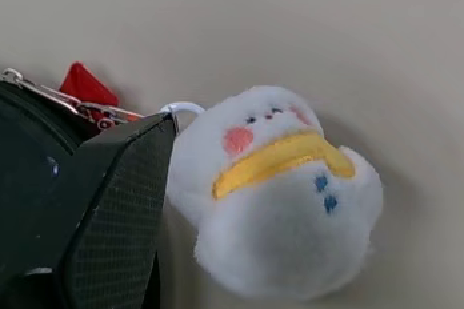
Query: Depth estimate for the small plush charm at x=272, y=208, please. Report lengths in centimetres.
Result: 13.5 cm
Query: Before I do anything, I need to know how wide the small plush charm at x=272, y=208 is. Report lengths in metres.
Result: 0.063 m
